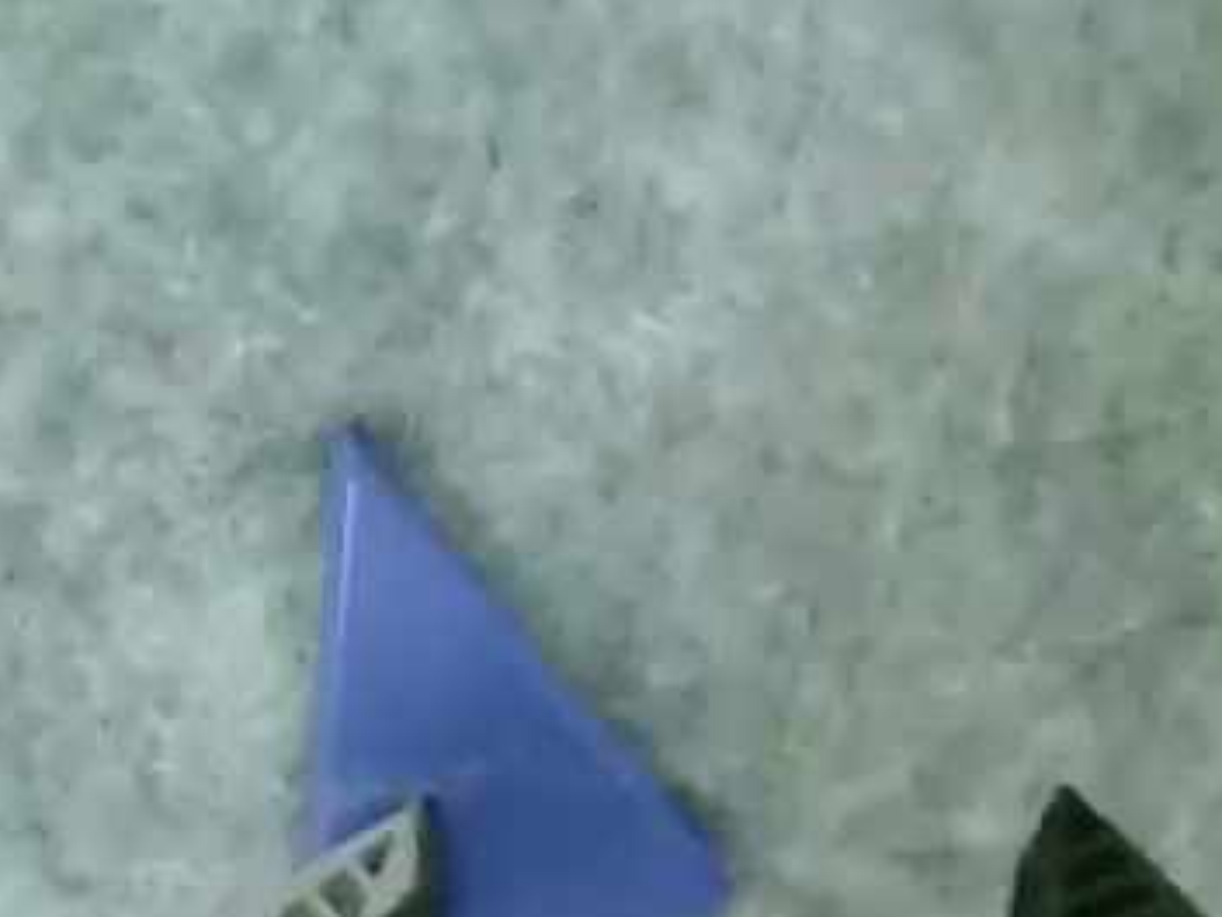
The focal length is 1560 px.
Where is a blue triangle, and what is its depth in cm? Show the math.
Location: (578, 870)
Opposite edges: (305, 834), (543, 665)
Size in pixels = √((543 - 305)² + (834 - 665)²) = 292 px
Physical size ≈ 2.3 cm
Distance = focal length · physical size / size in pixels = 1560 · 2.3 / 292 = 12.3 cm
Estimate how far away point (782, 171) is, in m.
0.113
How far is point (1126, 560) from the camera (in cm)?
12.7
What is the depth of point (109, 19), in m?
0.103
